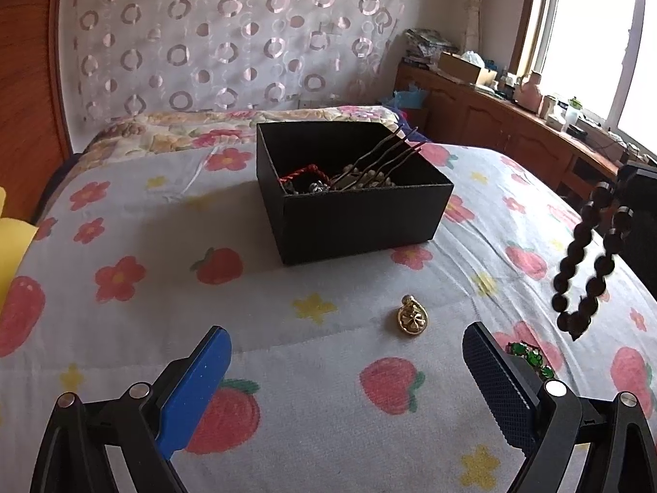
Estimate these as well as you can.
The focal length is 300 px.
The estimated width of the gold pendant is 2.1 cm.
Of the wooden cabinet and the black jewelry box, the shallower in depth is the black jewelry box.
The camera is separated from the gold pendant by 17.6 cm.
